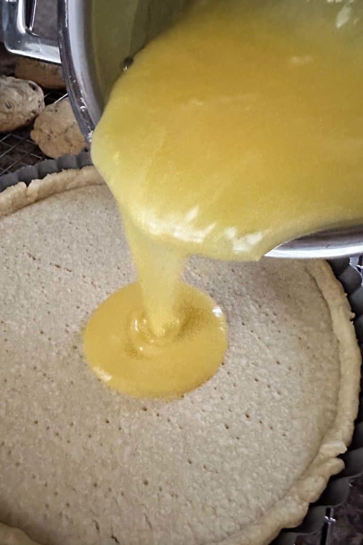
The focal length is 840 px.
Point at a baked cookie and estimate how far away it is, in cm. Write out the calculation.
Position in the image: (58, 131)
Endpoints: (49, 105), (66, 154)
Apparent span = sqrt((66 - 49)^2 + (154 - 105)^2) = 52 px
Actual span: about 4.3 cm
Distance from the camera = focal length * actual span / apparent span = 840 * 4.3 / 52 = 69.5 cm
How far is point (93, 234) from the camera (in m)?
0.602
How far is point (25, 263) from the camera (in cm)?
58.0
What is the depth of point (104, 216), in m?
0.615
